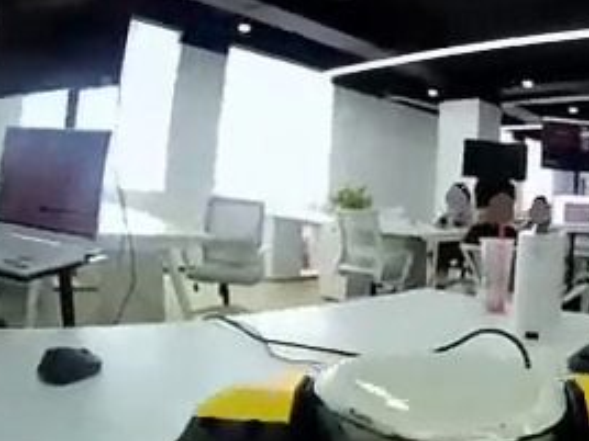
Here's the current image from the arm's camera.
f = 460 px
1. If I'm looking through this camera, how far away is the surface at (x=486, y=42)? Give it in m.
About 3.99 m from the camera.
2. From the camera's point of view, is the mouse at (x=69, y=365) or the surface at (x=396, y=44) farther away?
The surface at (x=396, y=44).
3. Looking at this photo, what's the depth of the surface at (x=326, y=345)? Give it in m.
Approximately 0.80 m.
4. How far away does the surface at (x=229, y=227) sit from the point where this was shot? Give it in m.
It's about 3.48 m away.
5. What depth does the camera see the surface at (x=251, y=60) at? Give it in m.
Around 5.37 m.
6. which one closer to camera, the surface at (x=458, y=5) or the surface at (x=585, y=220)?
I'd say the surface at (x=585, y=220).
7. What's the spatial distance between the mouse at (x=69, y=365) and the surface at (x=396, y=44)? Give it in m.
That's roughly 5.16 m.
